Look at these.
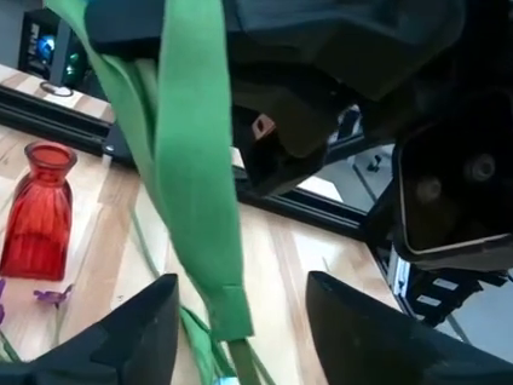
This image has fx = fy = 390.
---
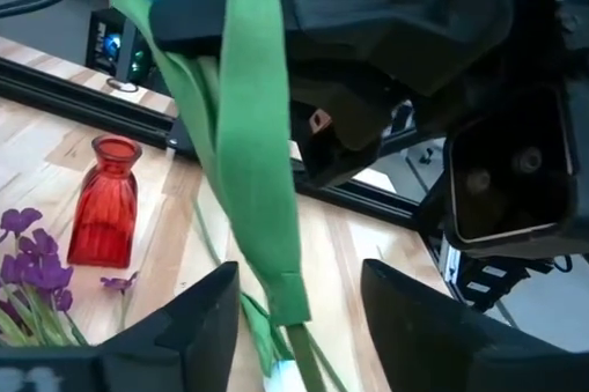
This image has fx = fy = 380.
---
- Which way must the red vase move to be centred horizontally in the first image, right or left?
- right
